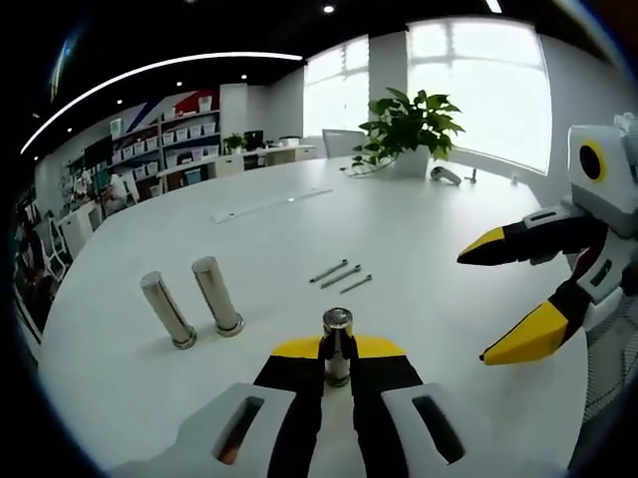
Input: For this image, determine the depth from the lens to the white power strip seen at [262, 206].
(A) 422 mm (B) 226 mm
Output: (A)
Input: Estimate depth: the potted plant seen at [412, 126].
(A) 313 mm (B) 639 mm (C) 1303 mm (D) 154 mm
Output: (B)
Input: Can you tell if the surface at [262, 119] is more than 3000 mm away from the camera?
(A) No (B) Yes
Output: (B)
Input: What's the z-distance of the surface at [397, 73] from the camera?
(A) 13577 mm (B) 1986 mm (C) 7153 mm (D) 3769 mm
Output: (B)
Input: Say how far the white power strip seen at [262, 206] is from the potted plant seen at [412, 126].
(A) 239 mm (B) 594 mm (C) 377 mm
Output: (B)
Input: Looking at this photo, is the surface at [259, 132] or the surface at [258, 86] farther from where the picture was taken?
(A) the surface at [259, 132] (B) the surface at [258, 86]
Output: (B)
